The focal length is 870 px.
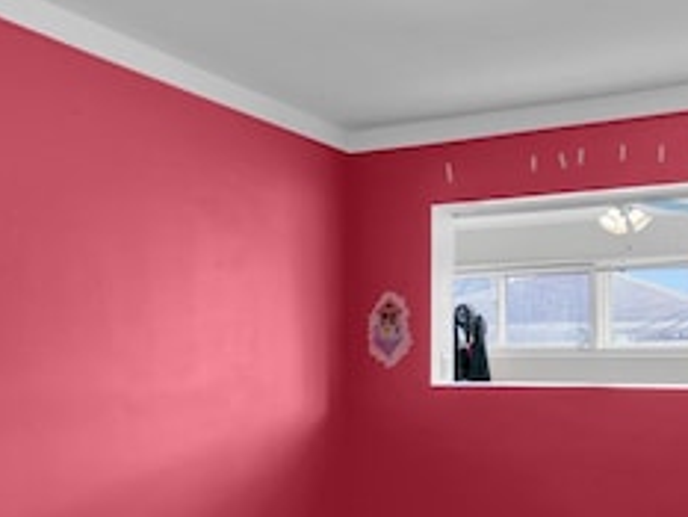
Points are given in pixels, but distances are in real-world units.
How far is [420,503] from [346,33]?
7.21ft

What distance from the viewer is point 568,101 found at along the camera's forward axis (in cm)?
383

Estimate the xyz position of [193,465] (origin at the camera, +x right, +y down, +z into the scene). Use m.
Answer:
(-0.57, 0.82, 3.43)

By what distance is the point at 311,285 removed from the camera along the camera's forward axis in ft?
13.8

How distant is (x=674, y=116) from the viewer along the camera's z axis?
3599 millimetres

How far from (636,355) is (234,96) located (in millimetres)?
4440

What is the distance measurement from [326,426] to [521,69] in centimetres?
191

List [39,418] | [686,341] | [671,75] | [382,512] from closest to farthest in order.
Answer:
1. [39,418]
2. [671,75]
3. [382,512]
4. [686,341]

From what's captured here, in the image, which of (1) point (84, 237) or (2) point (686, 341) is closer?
(1) point (84, 237)

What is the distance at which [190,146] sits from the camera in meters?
3.57

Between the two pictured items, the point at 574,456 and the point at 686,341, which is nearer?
the point at 574,456

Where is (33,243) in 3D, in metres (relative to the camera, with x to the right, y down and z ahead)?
(-0.97, -0.03, 2.92)

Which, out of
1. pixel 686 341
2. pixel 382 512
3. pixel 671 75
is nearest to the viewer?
pixel 671 75

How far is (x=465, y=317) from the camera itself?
5.60 m

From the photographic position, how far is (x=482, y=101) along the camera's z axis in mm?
3898

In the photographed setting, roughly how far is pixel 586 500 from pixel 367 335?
1.35 meters

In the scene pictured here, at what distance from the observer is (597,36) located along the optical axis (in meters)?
3.08

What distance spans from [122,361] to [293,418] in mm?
1054

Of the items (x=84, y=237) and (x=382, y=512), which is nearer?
(x=84, y=237)

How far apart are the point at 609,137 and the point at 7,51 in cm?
234

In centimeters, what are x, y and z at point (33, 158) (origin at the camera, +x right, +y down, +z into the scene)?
(-97, -30, 296)

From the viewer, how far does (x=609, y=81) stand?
11.6 feet

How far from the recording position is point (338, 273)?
4.38 metres
